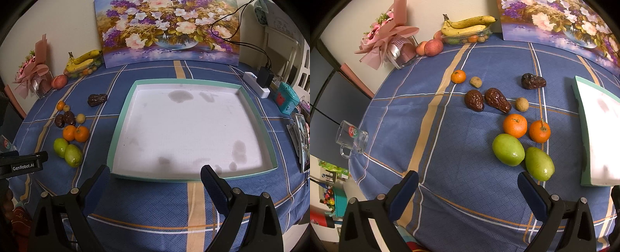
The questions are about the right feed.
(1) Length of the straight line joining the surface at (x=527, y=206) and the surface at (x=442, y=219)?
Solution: 138 mm.
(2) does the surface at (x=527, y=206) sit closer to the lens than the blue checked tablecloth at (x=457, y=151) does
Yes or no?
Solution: Yes.
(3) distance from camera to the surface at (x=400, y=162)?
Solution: 227 mm.
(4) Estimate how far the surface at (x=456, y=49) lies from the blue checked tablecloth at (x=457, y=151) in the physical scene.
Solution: 381 mm.
